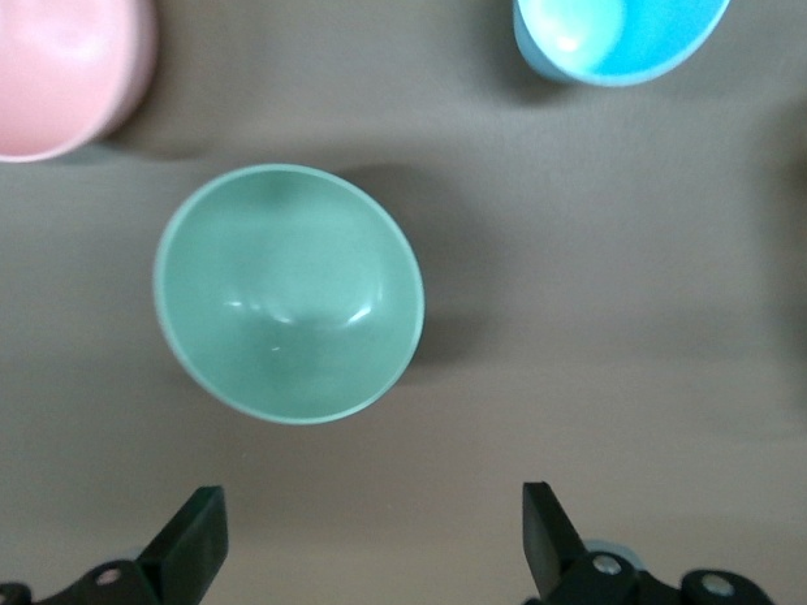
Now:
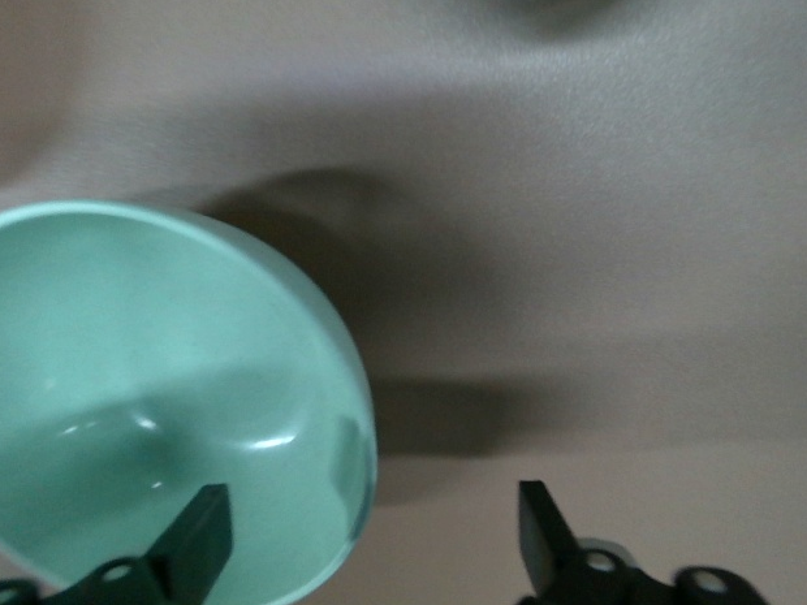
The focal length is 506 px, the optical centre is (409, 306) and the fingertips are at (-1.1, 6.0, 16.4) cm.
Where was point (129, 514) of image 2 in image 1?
[257, 365]
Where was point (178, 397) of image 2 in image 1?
[298, 295]
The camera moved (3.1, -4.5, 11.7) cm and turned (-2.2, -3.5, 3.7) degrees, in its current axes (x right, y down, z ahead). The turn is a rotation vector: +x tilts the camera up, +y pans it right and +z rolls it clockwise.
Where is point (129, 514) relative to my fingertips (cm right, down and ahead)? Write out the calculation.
Same point in image 1: (257, 365)
Lens distortion: small
Without the rotation = (257, 365) rotated by (2.2, 3.5, -3.7) degrees = (294, 353)
Disparity in x = 294 − 129 = 165 px
Pixels from centre = 294 − 409 = -115 px
Depth = (focal length × move right − pixels from centre × move ahead) ÷ disparity = (506 × 3.1 − (-115) × 11.7) ÷ 165 = (1568.6 − (-1345.5)) ÷ 165 = 2914.1 ÷ 165 = 17.7 cm
Right of the camera ≈ -9.9 cm
Down from the camera ≈ 7.4 cm
From the fingertips = (right, down, depth) − fingertips = (-9.9, 7.4, 17.7) − (-1.1, 6.0, 16.4) = (-8.8, 1.4, 1.3) cm
Would closing now pinch that exact spot? no
